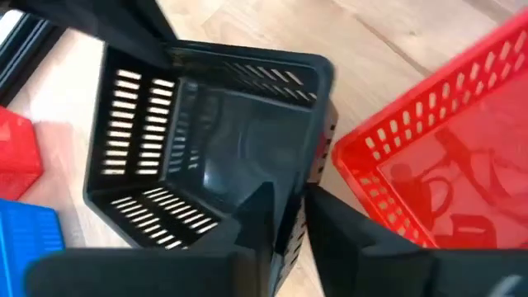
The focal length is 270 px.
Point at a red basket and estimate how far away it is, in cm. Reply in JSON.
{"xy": [21, 164], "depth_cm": 30.8}
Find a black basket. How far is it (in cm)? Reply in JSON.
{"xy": [209, 124], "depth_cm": 17.5}
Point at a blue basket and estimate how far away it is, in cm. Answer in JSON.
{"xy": [30, 227], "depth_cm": 26.8}
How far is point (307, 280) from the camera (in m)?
0.178
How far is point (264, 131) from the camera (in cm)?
15.6
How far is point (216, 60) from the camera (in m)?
0.118
